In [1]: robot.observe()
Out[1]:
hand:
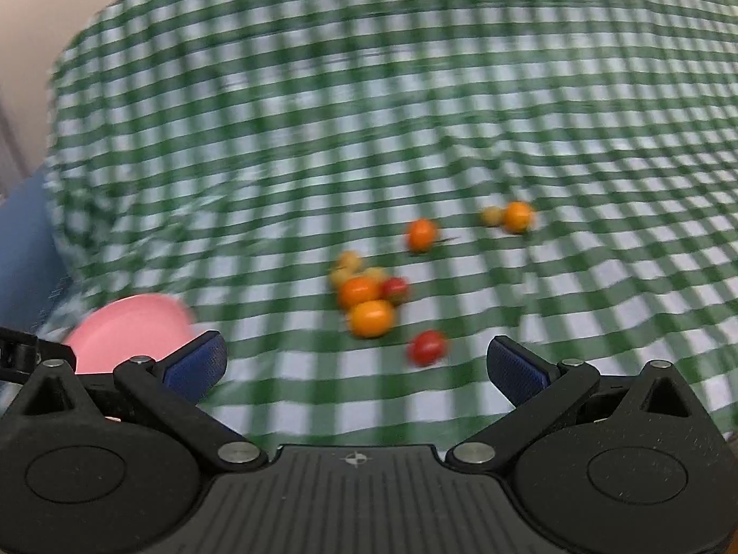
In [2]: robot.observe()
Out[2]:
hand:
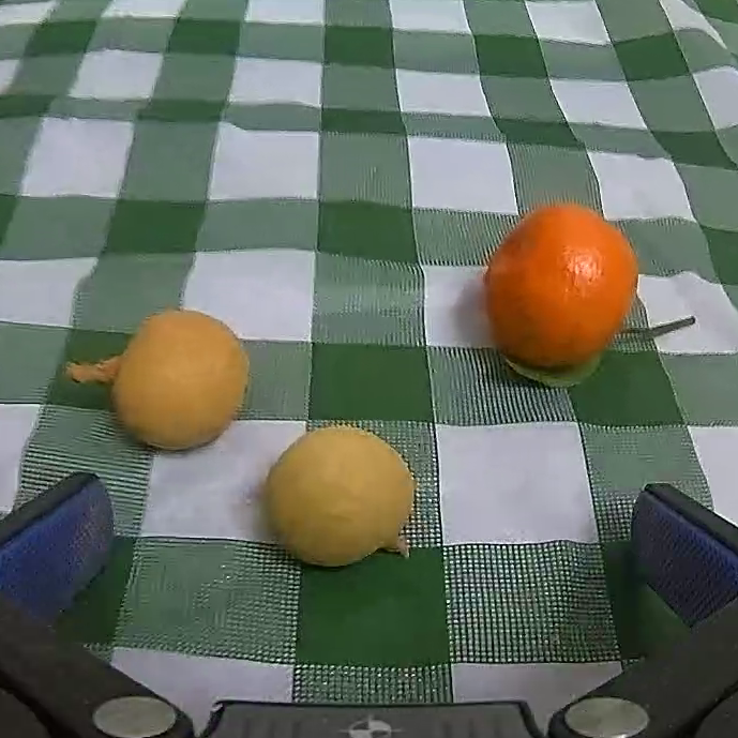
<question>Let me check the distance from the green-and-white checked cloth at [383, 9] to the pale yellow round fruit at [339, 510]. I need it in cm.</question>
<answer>25.0 cm.</answer>
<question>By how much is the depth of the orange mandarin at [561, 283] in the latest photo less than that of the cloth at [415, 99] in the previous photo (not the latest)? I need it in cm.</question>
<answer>51.8 cm.</answer>
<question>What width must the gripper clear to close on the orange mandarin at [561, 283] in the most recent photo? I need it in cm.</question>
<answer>3.4 cm.</answer>
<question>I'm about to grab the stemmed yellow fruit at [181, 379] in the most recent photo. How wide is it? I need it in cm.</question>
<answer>3.0 cm.</answer>
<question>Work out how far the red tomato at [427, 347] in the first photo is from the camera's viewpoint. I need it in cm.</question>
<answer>38.2 cm.</answer>
